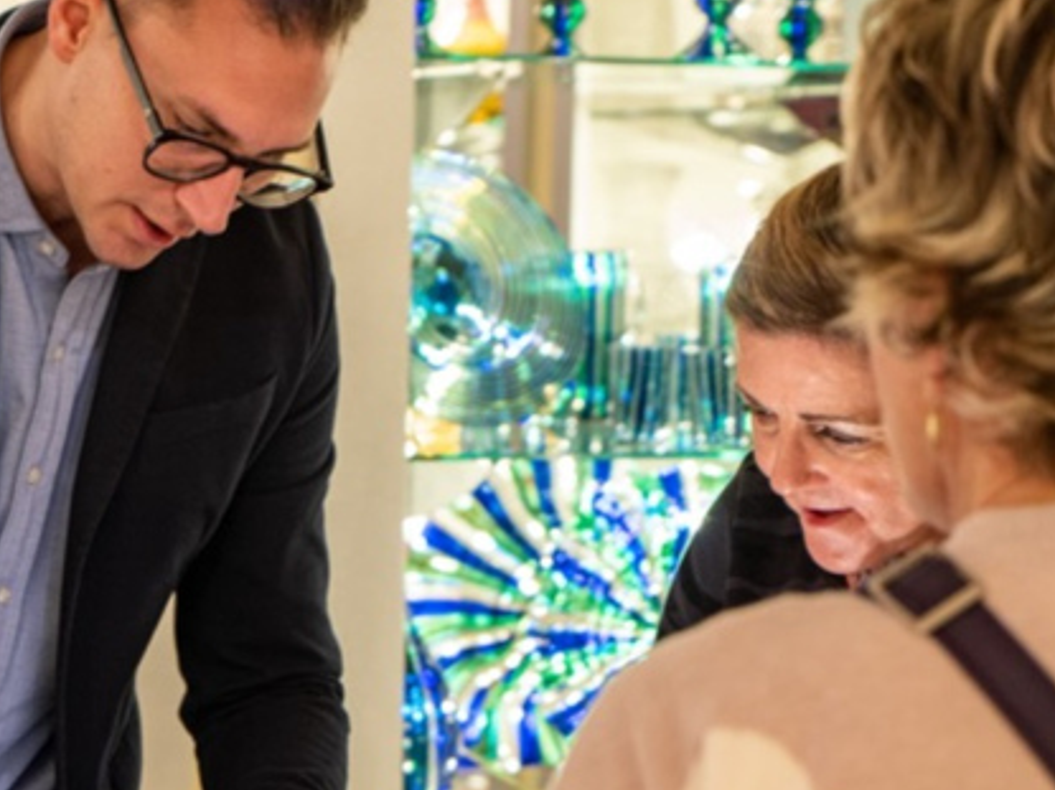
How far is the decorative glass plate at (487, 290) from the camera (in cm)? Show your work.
Endpoints: (477, 162), (474, 432)
Physical size ≈ 30.0 cm
Apparent size = √((477 − 474)² + (432 − 162)²) = 270 px
Focal length ≈ 2610 px
Distance = focal length × physical size ÷ apparent size = 2610 × 30.0 ÷ 270 = 290.0 cm
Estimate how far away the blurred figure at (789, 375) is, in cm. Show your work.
Endpoints: (822, 170), (822, 592)
Physical size ≈ 31.7 cm
Apparent size = 592 − 170 = 422 px
Distance = focal length × physical size ÷ apparent size = 2610 × 31.7 ÷ 422 = 196.1 cm
